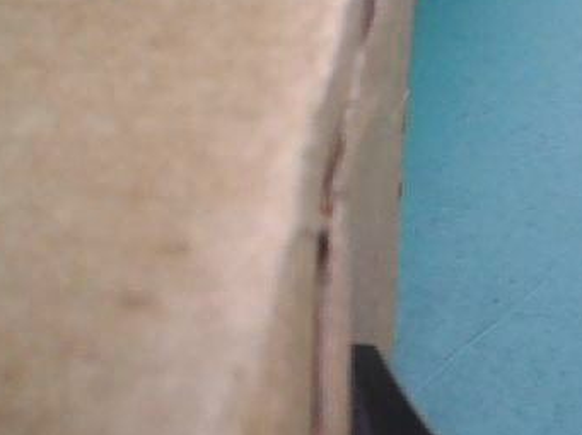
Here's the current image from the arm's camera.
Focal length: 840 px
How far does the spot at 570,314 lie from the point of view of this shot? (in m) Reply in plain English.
The depth of the spot at 570,314 is 0.283 meters.
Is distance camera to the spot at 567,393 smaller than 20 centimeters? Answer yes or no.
no
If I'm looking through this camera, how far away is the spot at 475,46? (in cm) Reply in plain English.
The range from the camera to the spot at 475,46 is 34.1 centimeters.
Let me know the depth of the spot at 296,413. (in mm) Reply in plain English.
The spot at 296,413 appears at a camera distance of 86 millimeters.
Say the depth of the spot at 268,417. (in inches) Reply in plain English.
In camera coordinates, the spot at 268,417 has a depth of 3.1 inches.
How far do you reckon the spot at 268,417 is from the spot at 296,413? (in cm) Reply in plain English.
The vector from the spot at 268,417 to the spot at 296,413 has a length of 0.8 centimeters.
